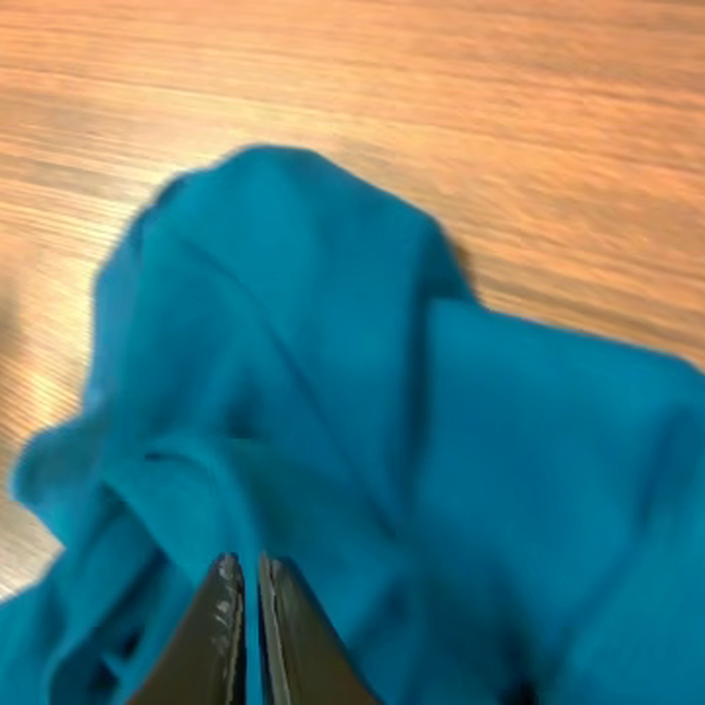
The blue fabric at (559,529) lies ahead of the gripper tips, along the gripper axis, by 93 millimeters.
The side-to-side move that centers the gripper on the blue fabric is 96 millimeters to the right.
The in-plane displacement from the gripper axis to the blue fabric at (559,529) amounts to 96 millimeters to the right and 68 millimeters down.
